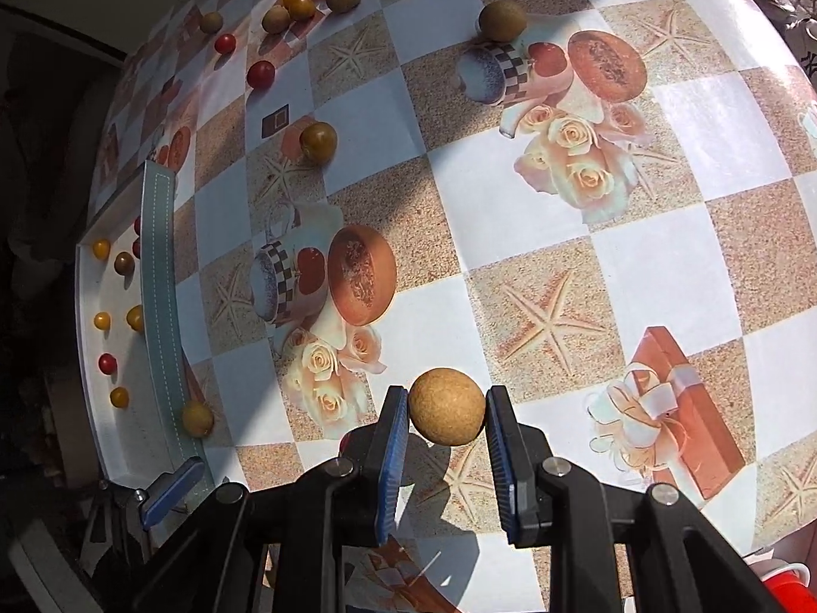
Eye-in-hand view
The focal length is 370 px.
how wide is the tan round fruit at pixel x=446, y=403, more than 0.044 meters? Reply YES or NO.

NO

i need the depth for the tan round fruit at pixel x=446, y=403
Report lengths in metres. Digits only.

0.106

